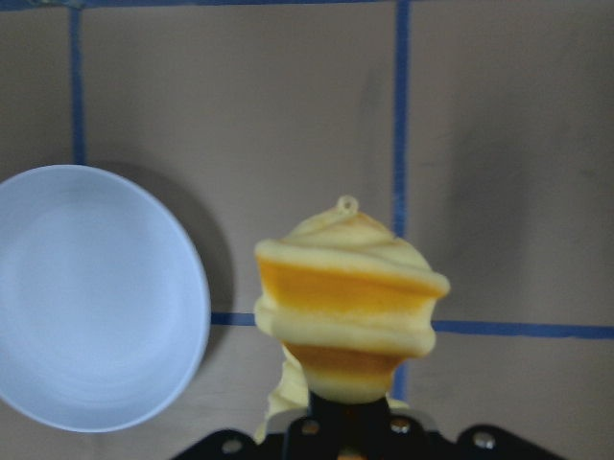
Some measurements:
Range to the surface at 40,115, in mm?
approx. 340 mm
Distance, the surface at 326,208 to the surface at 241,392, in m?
approx. 0.160 m
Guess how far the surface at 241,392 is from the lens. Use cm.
approx. 34.8 cm
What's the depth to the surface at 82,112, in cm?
approx. 33.7 cm
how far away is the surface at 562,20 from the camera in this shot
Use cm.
approx. 30.2 cm
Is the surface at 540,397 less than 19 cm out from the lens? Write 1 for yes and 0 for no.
0
